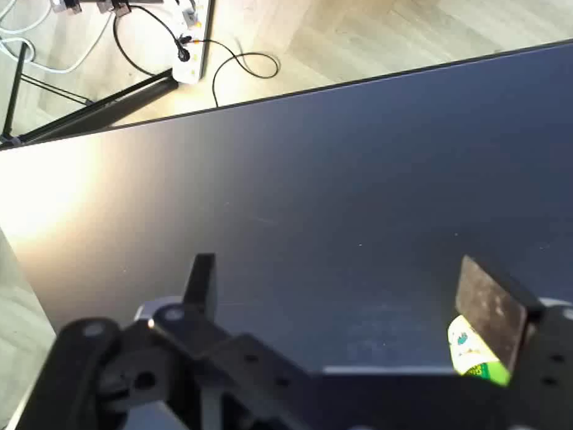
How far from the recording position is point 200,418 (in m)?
0.102

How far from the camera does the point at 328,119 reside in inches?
21.89

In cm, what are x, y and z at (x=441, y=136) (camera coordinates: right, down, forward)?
(18.0, -9.2, 54.5)

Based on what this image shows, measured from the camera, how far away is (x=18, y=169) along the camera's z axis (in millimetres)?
658

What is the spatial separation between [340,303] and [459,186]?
0.778ft

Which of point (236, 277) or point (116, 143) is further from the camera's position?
point (236, 277)

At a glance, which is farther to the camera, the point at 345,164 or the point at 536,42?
the point at 536,42

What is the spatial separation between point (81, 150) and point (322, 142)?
1.119 ft

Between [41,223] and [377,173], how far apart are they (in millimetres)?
521

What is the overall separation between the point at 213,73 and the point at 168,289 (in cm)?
91.5

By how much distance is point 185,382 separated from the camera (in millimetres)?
112

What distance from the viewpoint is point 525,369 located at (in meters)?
0.091

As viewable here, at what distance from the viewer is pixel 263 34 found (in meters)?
1.363

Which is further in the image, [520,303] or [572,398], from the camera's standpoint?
[520,303]

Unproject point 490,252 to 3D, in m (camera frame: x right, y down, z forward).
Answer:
(0.261, 0.048, 0.600)

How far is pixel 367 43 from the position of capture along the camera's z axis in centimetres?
132.6

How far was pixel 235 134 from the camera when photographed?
582 millimetres
